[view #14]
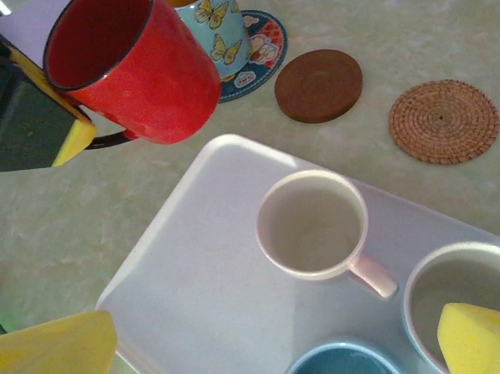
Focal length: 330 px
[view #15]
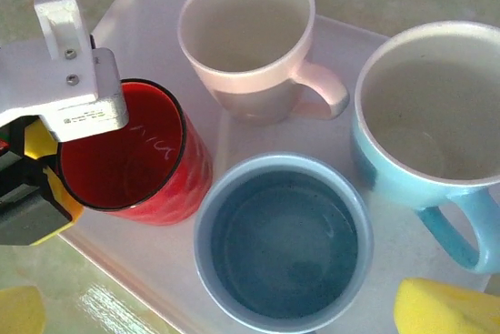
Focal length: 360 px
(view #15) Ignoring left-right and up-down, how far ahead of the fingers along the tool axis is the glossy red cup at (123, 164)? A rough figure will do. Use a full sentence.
For the fingertips to be even with the glossy red cup at (123, 164), the arm must advance 19 centimeters.
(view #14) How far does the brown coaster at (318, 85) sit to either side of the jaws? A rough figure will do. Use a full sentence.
I need to move sideways to line up with the brown coaster at (318, 85), and the move is 6 centimeters right.
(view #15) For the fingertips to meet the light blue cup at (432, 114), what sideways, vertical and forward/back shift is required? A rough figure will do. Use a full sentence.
The fingertips will meet the light blue cup at (432, 114) after a gripper-frame move of 14 centimeters right, 0 centimeters up and 15 centimeters forward.
